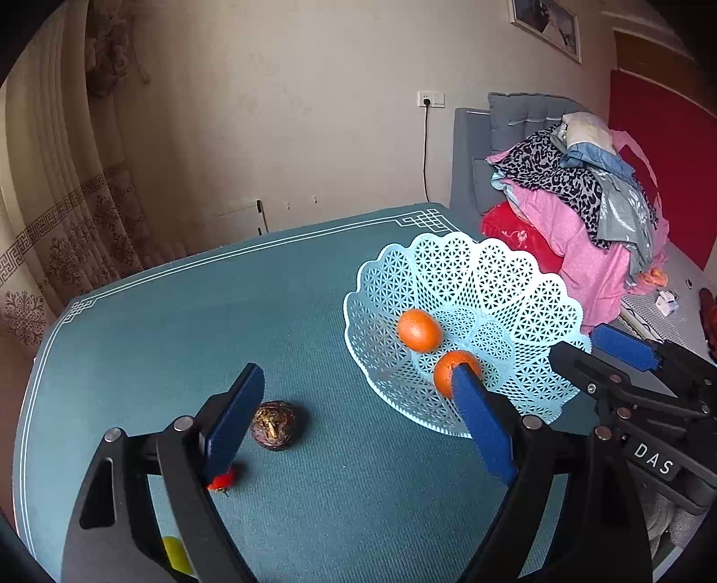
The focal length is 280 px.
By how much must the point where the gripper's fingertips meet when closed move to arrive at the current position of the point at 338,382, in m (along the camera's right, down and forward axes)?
(-0.014, 0.042, 0.101)

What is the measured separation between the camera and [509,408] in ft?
0.26

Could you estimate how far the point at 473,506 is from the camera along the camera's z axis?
0.14 meters

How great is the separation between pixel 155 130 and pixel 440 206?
1.24 meters

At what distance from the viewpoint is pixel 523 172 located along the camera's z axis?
113.1 centimetres

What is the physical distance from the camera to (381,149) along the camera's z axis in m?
1.30

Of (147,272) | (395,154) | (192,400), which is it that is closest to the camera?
(192,400)

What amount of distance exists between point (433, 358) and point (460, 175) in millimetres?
1533

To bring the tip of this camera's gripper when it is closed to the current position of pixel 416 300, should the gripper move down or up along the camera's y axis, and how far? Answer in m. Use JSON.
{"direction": "up", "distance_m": 0.029}

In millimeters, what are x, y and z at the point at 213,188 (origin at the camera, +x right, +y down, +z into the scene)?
(-671, -503, 1121)

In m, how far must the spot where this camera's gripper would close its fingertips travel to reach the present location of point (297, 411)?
0.11

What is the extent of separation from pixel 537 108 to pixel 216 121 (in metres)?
1.80

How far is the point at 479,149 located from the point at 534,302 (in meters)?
1.46

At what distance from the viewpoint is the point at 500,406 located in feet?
0.26

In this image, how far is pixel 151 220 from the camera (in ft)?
3.48

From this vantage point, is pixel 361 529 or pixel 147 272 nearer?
pixel 361 529

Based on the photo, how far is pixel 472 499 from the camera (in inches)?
5.74

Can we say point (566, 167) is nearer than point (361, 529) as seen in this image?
No

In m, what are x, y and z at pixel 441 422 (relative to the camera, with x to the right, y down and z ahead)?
(0.053, 0.079, 0.152)

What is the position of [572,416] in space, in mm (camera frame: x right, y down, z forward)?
(202, 113, 177)

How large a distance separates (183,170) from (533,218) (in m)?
1.67

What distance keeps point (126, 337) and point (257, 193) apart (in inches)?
44.04

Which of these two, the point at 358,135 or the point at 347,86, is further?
the point at 358,135

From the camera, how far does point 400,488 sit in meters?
0.16

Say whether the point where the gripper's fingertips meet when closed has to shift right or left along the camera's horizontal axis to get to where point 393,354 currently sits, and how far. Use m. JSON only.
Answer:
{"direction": "right", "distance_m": 0.034}

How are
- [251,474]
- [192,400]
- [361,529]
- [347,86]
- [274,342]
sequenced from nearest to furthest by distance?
1. [361,529]
2. [251,474]
3. [192,400]
4. [274,342]
5. [347,86]

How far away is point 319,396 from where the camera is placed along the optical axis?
22.2cm
